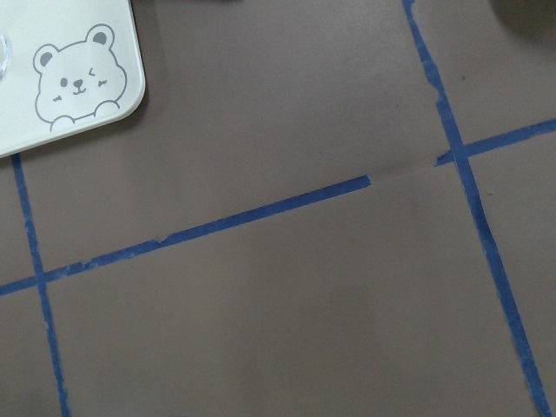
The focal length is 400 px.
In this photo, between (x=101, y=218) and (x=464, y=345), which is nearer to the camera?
(x=464, y=345)

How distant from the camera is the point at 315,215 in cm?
33.9

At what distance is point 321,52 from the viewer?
348mm

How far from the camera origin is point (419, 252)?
320 mm

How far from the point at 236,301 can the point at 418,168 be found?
0.188 meters

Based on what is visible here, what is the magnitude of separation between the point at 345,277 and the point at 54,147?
307 mm

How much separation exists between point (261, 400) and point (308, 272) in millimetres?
115

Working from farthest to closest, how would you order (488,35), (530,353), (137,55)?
(137,55), (488,35), (530,353)

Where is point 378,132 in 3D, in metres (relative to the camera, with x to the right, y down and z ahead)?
(0.082, -0.062, 0.333)

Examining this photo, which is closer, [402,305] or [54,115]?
[402,305]

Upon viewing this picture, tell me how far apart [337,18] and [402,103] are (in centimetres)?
9.5

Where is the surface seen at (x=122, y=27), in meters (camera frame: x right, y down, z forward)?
(-0.152, -0.174, 0.387)

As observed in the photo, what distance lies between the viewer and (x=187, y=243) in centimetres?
36.0

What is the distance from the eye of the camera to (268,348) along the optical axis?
1.112 ft

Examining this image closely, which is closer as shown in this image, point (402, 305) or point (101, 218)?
point (402, 305)

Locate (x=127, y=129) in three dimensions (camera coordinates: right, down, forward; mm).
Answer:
(-144, -73, 381)

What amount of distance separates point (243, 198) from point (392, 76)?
0.531 feet

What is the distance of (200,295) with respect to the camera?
35.4 centimetres

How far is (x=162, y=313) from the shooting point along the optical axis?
1.182 ft

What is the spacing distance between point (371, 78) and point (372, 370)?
239 millimetres

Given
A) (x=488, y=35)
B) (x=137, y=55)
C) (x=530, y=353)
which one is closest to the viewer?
(x=530, y=353)

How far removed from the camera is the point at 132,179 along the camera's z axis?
37.6cm

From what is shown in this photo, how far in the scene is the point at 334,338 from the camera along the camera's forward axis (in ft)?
1.078
